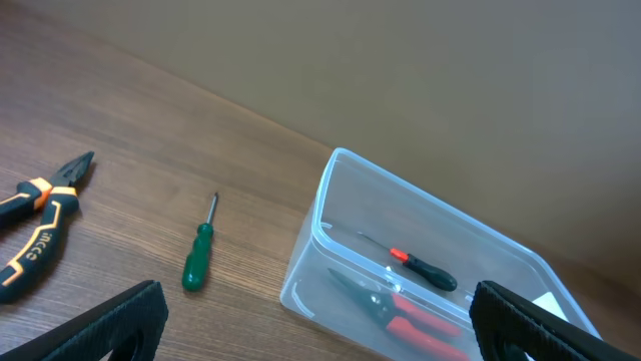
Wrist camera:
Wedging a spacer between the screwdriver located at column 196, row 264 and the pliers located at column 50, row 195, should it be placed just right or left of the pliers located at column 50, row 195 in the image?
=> Right.
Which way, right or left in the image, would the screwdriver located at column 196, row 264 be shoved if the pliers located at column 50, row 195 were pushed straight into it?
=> Right.
